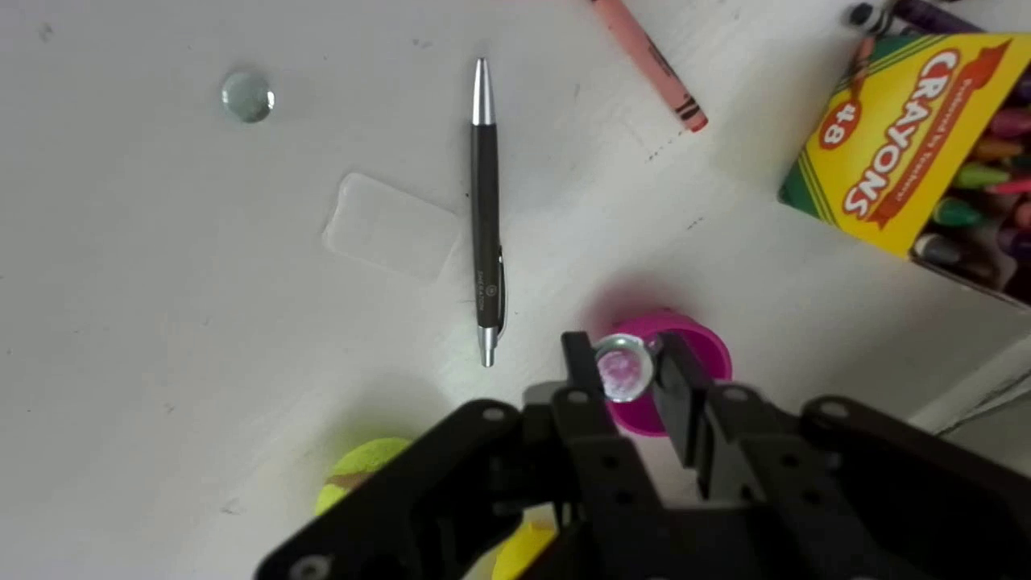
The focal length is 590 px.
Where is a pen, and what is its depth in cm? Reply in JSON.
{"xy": [485, 217], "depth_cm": 25.3}
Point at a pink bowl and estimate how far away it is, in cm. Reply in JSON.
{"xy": [714, 346], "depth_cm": 25.6}
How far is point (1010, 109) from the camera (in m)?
0.179
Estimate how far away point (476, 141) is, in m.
0.242
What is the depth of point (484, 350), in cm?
27.9
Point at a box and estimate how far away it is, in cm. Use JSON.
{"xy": [895, 158], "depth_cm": 20.7}
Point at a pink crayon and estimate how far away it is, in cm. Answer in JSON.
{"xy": [652, 68], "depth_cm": 24.0}
